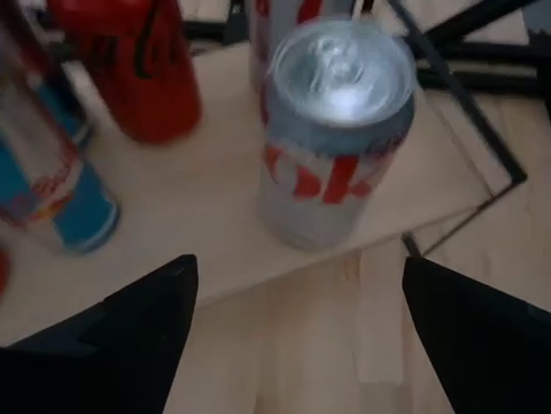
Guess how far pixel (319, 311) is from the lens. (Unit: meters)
0.369m
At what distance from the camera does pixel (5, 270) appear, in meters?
0.223m
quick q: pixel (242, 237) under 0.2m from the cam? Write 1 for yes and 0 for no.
0
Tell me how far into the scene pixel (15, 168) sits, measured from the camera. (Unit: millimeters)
150mm
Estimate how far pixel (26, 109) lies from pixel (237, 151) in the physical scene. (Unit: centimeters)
14.7cm
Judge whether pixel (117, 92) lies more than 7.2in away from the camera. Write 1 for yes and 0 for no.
1
